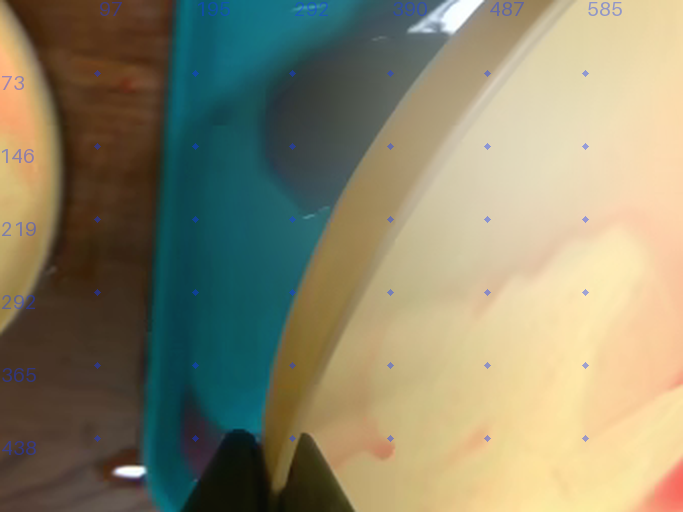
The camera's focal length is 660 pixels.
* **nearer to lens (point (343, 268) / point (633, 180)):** point (343, 268)
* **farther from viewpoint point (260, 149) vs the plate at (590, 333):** point (260, 149)
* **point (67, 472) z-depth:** 26.8 cm
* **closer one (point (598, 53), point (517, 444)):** point (598, 53)
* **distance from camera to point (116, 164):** 24.3 cm
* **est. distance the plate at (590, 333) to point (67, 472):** 22.5 cm
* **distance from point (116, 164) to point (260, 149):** 5.6 cm
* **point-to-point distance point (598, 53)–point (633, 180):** 2.8 cm
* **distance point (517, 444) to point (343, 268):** 7.4 cm
